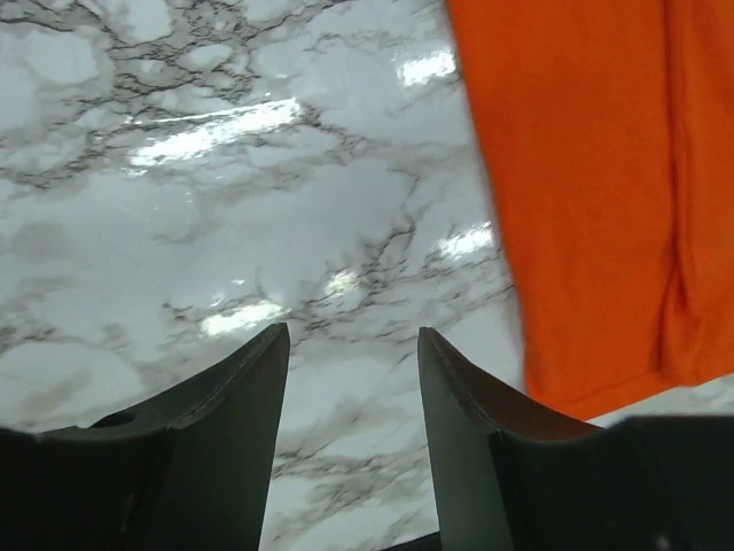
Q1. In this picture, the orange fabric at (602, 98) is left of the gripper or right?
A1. right

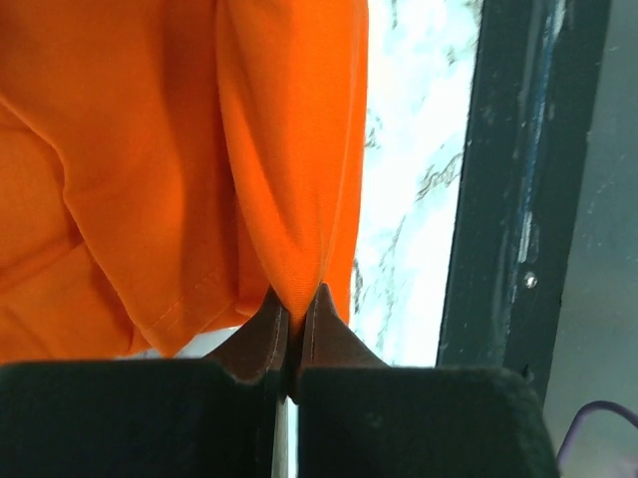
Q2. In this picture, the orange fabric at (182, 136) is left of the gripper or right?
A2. left

